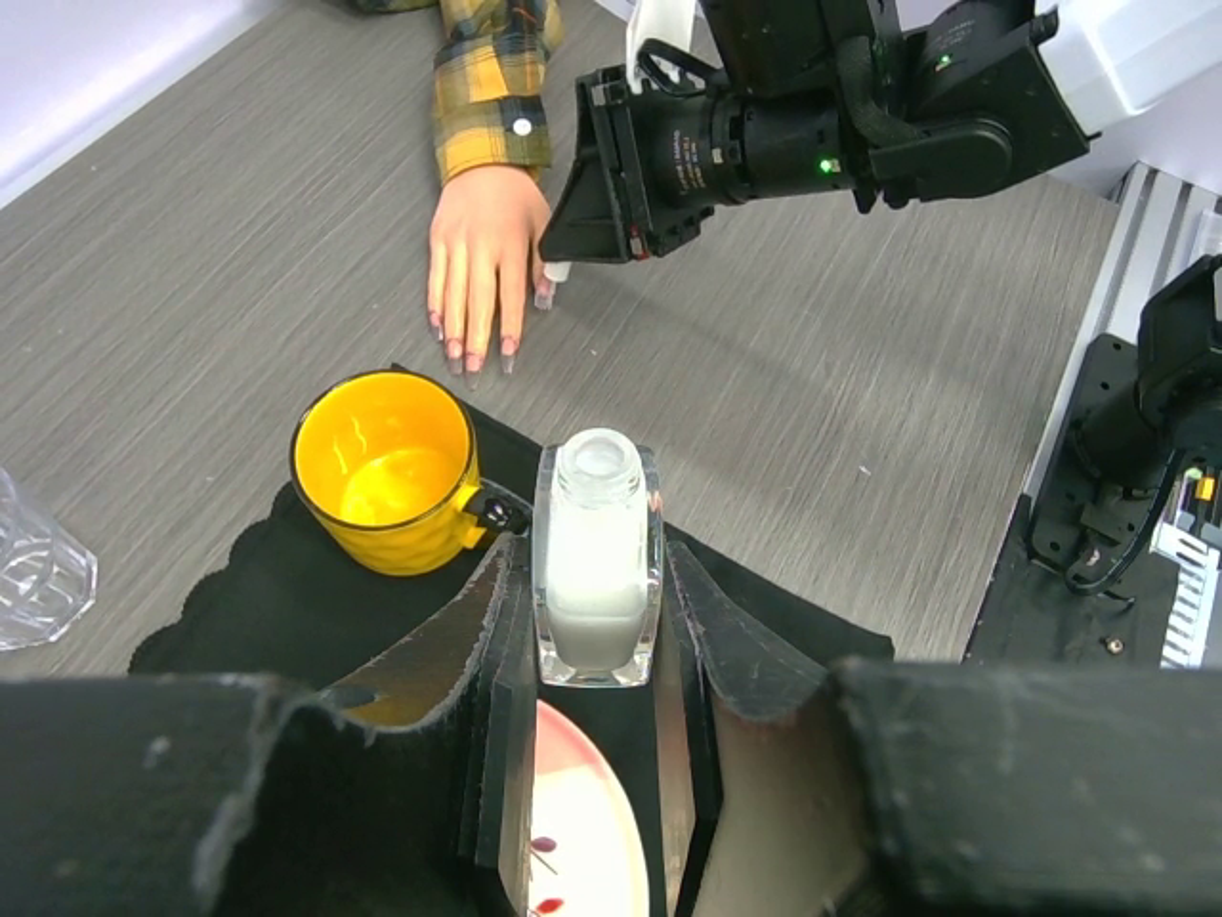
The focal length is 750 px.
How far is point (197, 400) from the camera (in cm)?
46.4
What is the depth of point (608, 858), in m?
0.358
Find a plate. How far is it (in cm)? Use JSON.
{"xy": [587, 854], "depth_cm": 35.9}
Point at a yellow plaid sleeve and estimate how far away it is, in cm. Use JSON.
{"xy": [489, 123], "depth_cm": 53.0}
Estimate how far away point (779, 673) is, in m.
0.081
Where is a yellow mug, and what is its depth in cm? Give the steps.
Position in the image: (384, 444)
Edges: (345, 380), (440, 565)
Size in pixels = √((440 - 345)² + (565 - 380)²) = 208 px
Real size ≈ 11.0 cm
Depth = focal length · real size / size in pixels = 750 · 11.0 / 208 = 39.7 cm
